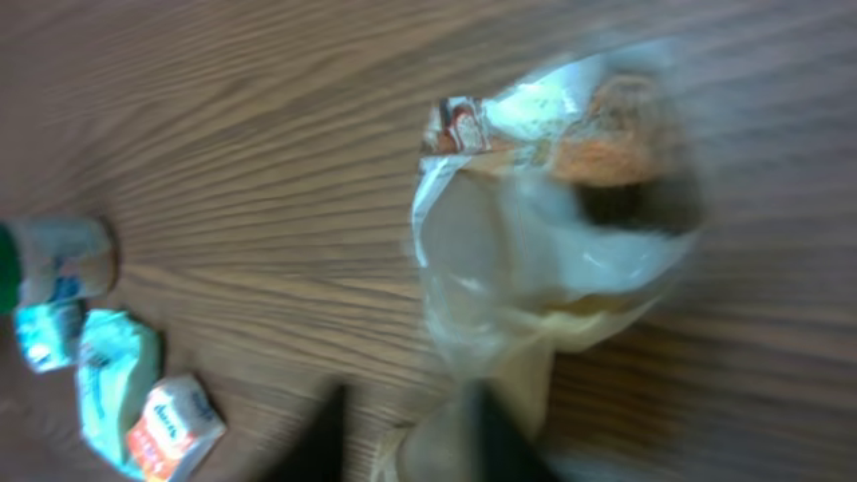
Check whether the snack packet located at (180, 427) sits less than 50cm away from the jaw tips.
yep

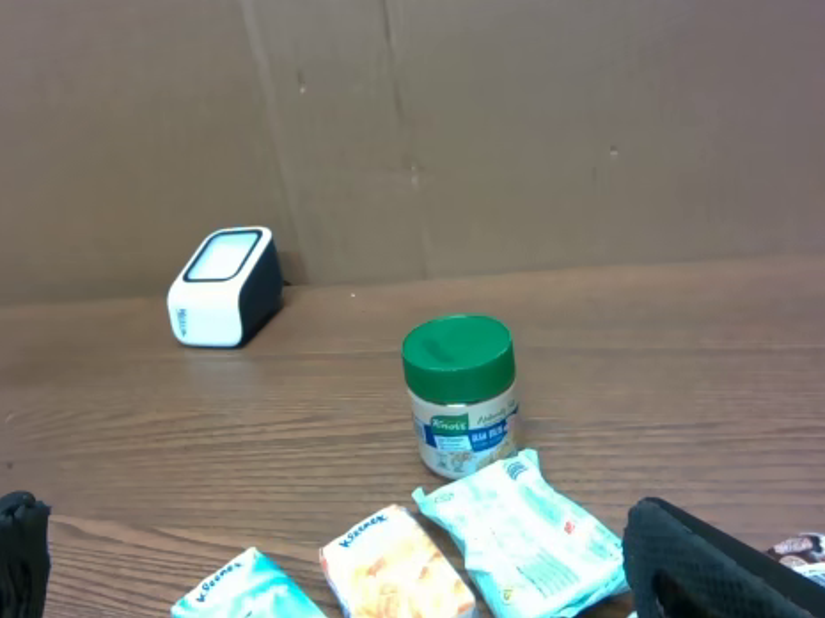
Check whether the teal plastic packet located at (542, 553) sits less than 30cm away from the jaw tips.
yep

